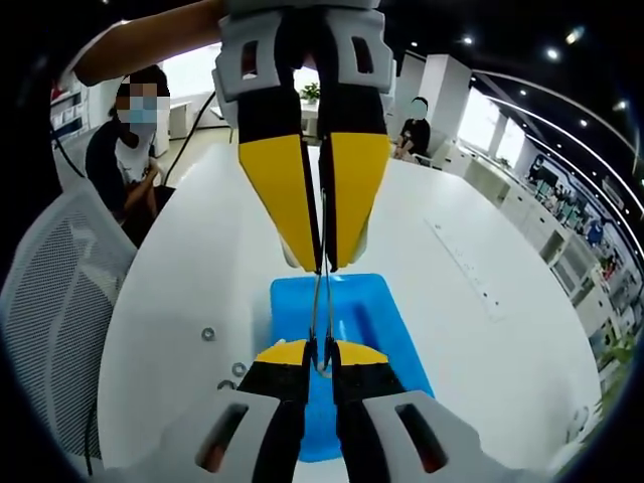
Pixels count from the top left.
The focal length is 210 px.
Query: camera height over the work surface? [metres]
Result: The camera is at 0.216m.
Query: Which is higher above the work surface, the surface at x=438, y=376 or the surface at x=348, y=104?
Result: It's the surface at x=348, y=104.
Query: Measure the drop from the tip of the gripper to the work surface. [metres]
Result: The tips are 0.089m up.
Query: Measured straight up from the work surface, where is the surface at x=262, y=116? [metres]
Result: Its height is 0.205m.
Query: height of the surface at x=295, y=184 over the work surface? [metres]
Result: It's 0.186m up.
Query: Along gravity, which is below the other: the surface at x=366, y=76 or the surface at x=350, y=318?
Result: It's the surface at x=350, y=318.
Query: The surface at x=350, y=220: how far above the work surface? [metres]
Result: Its height is 0.178m.
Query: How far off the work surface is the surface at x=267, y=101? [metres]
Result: Its height is 0.211m.
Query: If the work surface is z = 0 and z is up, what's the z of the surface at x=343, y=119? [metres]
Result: It's 0.208m up.
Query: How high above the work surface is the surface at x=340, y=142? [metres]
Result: Its height is 0.200m.
